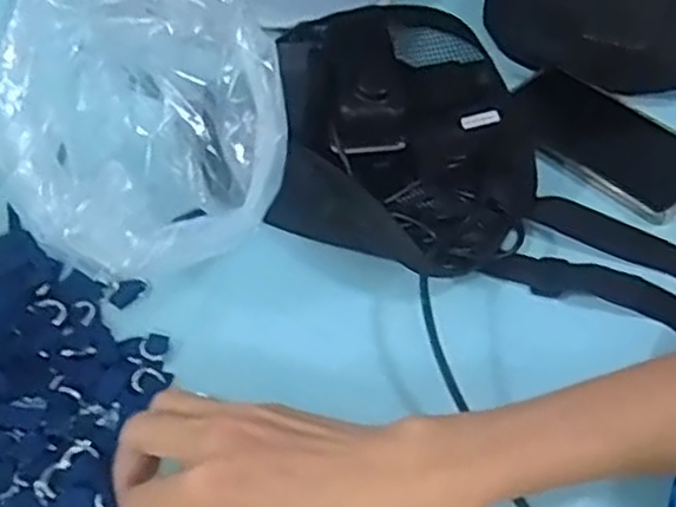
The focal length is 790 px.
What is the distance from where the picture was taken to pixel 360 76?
0.525 meters

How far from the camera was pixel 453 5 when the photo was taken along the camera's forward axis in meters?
0.750

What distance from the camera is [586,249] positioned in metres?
0.511

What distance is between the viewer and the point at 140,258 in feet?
1.543

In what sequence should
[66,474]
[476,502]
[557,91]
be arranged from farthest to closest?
[557,91] → [66,474] → [476,502]

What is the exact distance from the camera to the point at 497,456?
0.367 meters

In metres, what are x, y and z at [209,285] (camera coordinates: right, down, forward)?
(-0.083, 0.021, 0.523)

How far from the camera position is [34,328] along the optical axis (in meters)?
0.500

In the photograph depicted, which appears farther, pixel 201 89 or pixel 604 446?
pixel 201 89

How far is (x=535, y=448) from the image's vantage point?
372 mm

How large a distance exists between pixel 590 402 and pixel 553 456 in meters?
0.042

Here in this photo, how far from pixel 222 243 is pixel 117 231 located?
61 mm

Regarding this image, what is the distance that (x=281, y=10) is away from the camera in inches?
28.76

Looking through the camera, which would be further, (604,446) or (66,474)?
(66,474)

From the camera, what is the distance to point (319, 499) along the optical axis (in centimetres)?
35.5

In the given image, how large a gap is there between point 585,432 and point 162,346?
256 millimetres

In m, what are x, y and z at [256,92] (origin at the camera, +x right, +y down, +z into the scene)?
(-0.052, -0.103, 0.507)

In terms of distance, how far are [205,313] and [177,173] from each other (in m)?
0.102

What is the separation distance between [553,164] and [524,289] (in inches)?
4.67

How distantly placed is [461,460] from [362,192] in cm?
19.7

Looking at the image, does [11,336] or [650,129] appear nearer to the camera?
[11,336]

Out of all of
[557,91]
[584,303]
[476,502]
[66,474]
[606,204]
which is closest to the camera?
[476,502]

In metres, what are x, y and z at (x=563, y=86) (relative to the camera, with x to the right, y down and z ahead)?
(0.184, -0.136, 0.632)
